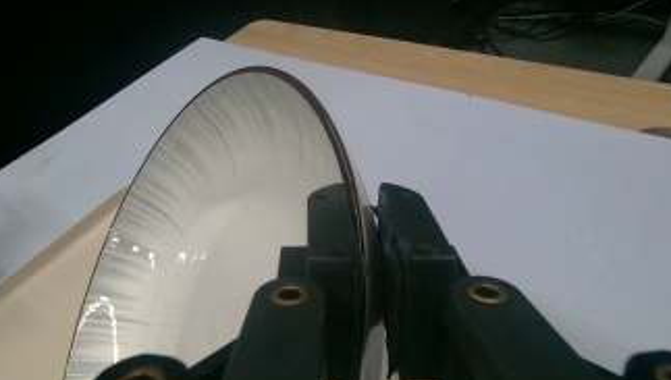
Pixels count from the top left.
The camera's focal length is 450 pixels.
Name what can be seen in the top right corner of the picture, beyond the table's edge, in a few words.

Some tangled cables

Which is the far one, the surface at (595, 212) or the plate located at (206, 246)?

surface at (595, 212)

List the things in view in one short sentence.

In view are a cream plate with a dark rim, dark gripper fingers, a white surface, a wooden table edge and some cables.

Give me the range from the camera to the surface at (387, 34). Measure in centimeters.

158.8

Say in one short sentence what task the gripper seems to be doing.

The gripper is holding a dish by its rim, on edge, perhaps to lift it or set it down.

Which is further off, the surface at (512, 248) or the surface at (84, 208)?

surface at (84, 208)

